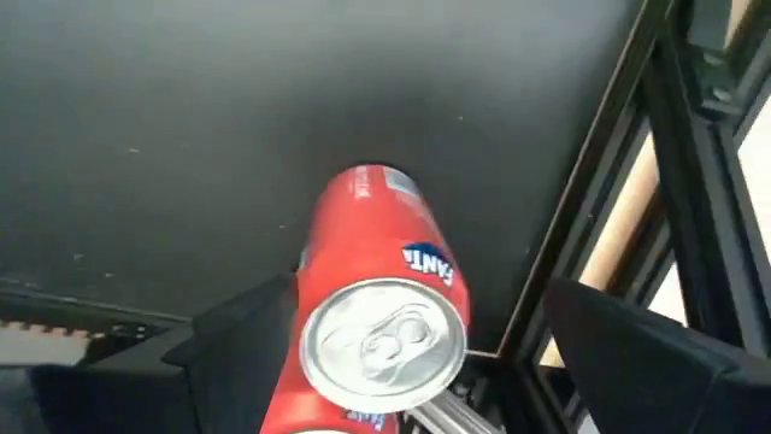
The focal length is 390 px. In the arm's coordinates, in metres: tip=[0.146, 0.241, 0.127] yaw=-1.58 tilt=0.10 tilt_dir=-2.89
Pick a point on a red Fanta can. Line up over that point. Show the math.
Red Fanta can: pixel (376, 312)
Going straight down, the gripper lands at: (398, 148)
Gap right in the image ≈ -0.014 m
Gap up in the image ≈ -0.021 m
Image right, in the arm's axes = (cos(yaw), sin(yaw)) = (cos(-1.58), sin(-1.58)) = (-0.009, -1.000)
Image up, in the arm's axes = (-sin(yaw), cos(yaw)) = (1.000, -0.009)
Move = gap right × image right + gap up × image up = -0.014 × (-0.009, -1.000) + (-0.021) × (1.000, -0.009) = (-0.021, 0.014) m
Target = tip + move = (0.146, 0.241) + (-0.021, 0.014) = (0.125, 0.255) m
Distance to move = √((-0.021)² + 0.014²) = 0.025 m
Lined up before moving (within 0.02 m)? 0.025 ≥ 0.02, so no
